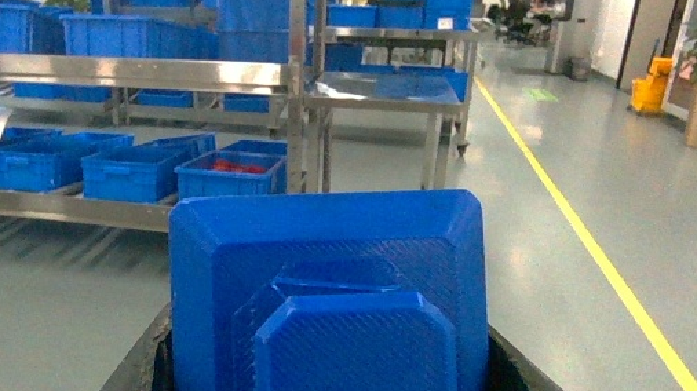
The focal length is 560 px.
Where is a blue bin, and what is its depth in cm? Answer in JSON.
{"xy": [199, 182], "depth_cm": 208.2}
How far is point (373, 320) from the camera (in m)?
0.068
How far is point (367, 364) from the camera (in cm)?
6.9
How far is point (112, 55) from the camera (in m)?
2.001
